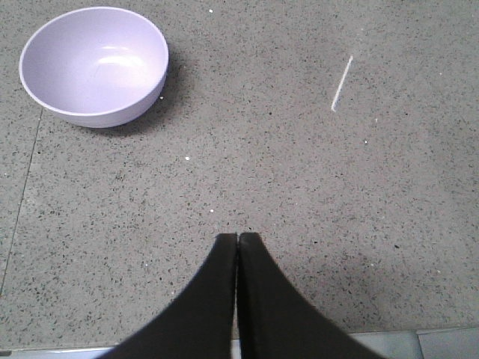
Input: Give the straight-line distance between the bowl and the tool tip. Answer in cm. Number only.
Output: 34.3
